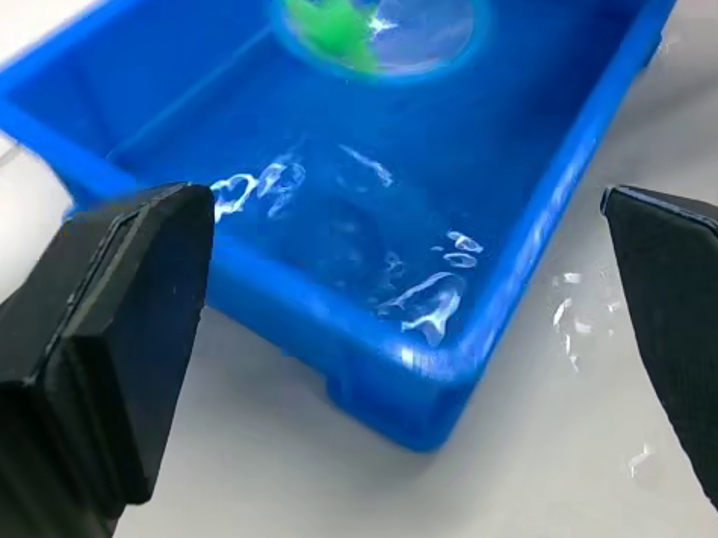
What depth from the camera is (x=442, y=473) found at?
0.671ft

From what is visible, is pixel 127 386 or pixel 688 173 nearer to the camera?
pixel 127 386

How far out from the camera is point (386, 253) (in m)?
0.23

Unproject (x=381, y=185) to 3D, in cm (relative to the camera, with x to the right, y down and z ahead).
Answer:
(0.9, -3.5, 24.4)

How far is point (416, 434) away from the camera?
0.630 ft

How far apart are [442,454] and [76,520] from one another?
0.518ft

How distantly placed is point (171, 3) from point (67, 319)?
20.6 cm

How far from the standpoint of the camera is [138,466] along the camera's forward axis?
0.07 meters

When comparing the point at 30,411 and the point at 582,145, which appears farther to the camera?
the point at 582,145

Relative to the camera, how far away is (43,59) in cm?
20.1

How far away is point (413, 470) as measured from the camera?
20.5 cm

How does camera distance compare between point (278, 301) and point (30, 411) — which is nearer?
point (30, 411)

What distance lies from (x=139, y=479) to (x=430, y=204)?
186mm

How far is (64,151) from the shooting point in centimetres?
18.0

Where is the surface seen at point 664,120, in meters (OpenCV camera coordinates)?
(0.153, -0.075, 0.287)

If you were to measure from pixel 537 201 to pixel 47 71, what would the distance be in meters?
0.17

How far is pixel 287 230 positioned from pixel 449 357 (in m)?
0.11

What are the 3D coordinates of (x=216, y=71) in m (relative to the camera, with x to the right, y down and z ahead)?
(-0.062, -0.087, 0.257)

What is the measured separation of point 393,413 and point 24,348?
14.2 centimetres

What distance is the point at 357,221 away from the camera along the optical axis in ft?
0.78

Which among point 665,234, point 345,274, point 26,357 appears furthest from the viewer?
point 345,274

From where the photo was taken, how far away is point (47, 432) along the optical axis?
58 mm

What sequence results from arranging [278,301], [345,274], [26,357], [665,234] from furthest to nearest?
[345,274] → [278,301] → [665,234] → [26,357]
